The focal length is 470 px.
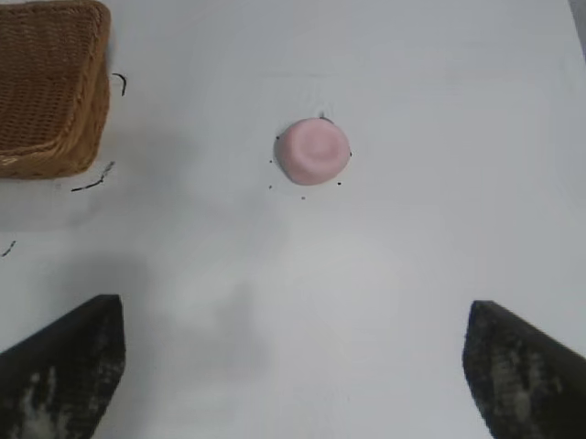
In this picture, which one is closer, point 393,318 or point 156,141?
point 393,318

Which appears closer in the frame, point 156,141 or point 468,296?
point 468,296

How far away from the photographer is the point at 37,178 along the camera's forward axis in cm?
46.1

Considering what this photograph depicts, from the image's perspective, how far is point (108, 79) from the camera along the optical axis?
1.652 ft

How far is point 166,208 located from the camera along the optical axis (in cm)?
44.3

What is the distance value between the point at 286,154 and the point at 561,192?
25.0cm

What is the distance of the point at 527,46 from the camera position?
0.508 metres

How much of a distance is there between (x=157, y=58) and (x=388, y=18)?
0.266m

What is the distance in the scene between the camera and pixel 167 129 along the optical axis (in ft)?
1.592

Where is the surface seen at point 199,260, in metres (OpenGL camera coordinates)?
(-0.086, -0.045, -0.417)

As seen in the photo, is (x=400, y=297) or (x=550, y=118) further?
(x=550, y=118)

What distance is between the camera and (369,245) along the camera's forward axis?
412 millimetres

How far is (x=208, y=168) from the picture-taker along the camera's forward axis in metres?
0.460

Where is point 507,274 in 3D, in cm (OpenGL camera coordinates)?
(17.6, -5.4, -39.3)

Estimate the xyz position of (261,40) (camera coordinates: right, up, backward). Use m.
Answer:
(-0.039, 0.193, -0.538)

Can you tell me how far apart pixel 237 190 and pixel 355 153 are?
0.120 m

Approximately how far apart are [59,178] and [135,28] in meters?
0.210

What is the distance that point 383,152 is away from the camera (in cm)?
45.6

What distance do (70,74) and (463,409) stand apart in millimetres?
501

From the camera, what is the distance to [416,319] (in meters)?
0.381

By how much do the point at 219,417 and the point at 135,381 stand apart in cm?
7.4
